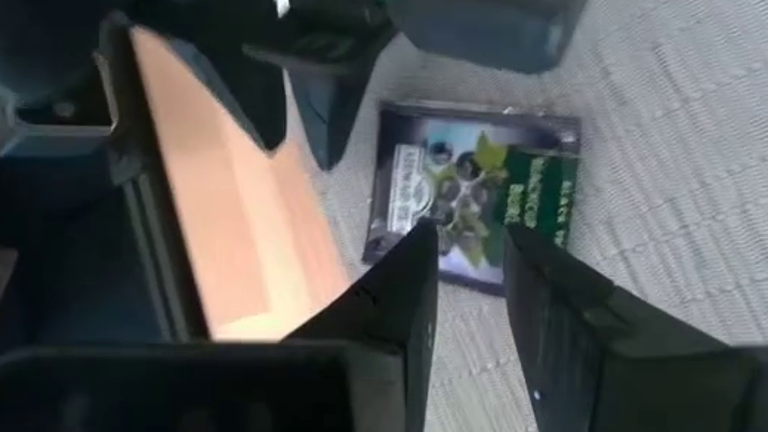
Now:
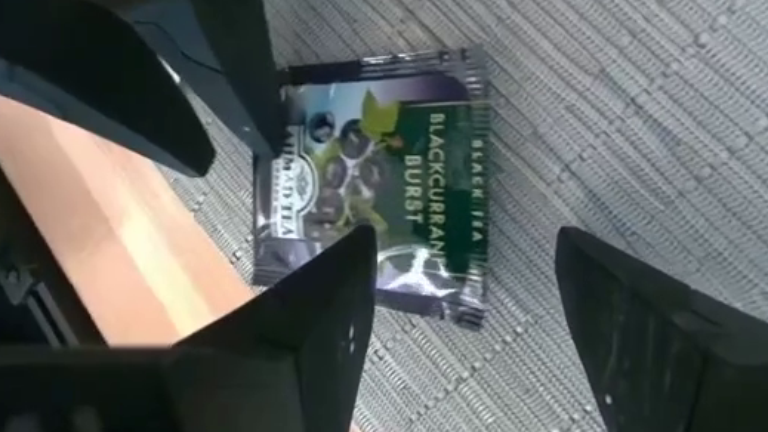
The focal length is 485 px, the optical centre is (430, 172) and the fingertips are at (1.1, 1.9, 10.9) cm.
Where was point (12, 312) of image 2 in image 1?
[104, 187]
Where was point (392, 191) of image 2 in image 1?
[496, 209]
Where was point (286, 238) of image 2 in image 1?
[397, 233]
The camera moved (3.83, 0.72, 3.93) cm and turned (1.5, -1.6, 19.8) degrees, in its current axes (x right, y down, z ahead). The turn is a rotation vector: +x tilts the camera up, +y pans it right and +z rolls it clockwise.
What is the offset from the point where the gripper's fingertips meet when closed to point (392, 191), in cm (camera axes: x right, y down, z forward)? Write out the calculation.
Match in image 1: (496, 209)
Lens distortion: small
Corrected for the turn = (496, 209) rotated by (-1.5, 1.6, -19.8) degrees = (521, 195)
Parallax in x = 521 - 392 = 129 px
Pixels from centre = 521 - 430 = 91 px
Depth = (focal length * move right - pixels from centre * move ahead) / parallax = (485 * 3.83 - 91 * 3.93) / 129 = (1857.55 - 357.63) / 129 = 1499.92 / 129 = 11.6 cm
Right of the camera = (x - centre x) * depth / focal length = (392 - 430) * 11.6 / 485 = -0.9 cm
Down from the camera = (y - centre y) * depth / focal length = (191 - 172) * 11.6 / 485 = 0.5 cm
From the fingertips = (right, down, depth) - fingertips = (-0.9, 0.5, 11.6) - (1.1, 1.9, 10.9) = (-2.0, -1.4, 0.7) cm
Between the fingers? maybe
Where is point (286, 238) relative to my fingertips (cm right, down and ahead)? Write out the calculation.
Match in image 1: (397, 233)
Lens distortion: small
Corrected for the turn = (397, 233) rotated by (-1.5, 1.6, -19.8) degrees = (435, 251)
Parallax in x = 435 - 286 = 149 px
Pixels from centre = 435 - 430 = 5 px
Depth = (focal length * move right - pixels from centre * move ahead) / parallax = (485 * 3.83 - 5 * 3.93) / 149 = (1857.55 - 19.65) / 149 = 1837.9 / 149 = 12.3 cm
Right of the camera = (x - centre x) * depth / focal length = (286 - 430) * 12.3 / 485 = -3.7 cm
Down from the camera = (y - centre y) * depth / focal length = (238 - 172) * 12.3 / 485 = 1.7 cm
From the fingertips = (right, down, depth) - fingertips = (-3.7, 1.7, 12.3) - (1.1, 1.9, 10.9) = (-4.8, -0.2, 1.4) cm
Between the fingers? maybe
